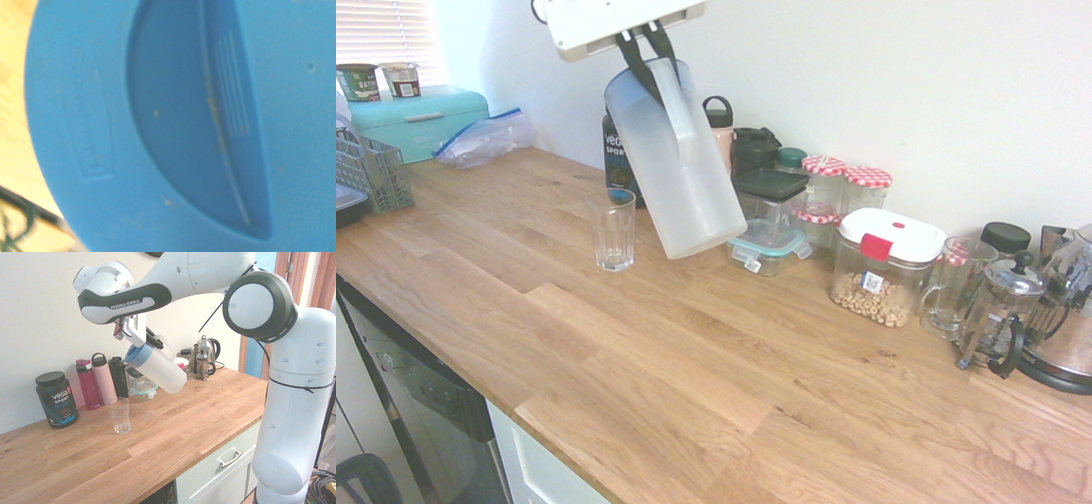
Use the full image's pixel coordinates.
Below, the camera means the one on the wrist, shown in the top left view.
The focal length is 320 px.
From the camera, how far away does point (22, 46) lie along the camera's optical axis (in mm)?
389

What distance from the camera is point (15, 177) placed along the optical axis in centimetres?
48.1

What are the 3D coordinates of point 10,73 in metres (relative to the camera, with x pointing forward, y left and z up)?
(0.401, 0.198, 0.062)

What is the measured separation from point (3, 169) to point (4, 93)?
0.404ft

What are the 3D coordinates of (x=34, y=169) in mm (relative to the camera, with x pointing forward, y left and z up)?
(486, 202, -69)

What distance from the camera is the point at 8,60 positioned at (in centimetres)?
39.2

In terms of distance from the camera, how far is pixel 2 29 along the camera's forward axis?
371mm

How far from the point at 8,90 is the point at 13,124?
0.052 meters

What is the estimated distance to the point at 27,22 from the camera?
376 millimetres

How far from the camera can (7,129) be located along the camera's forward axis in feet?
1.445

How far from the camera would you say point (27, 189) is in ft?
1.632

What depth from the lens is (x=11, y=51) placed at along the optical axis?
0.388 m
